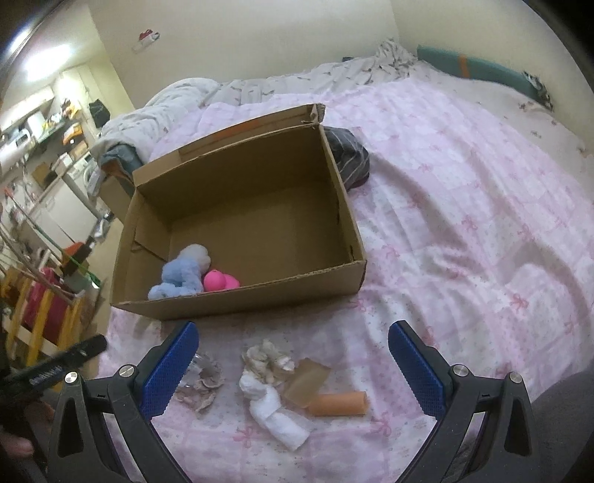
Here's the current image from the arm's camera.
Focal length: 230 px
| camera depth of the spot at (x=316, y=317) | 22.9 cm |
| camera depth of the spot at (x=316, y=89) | 78.5 cm |
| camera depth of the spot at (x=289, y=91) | 78.7 cm |
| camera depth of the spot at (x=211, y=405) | 19.6 cm |
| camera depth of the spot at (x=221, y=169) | 28.2 cm |
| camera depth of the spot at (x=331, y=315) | 22.8 cm |
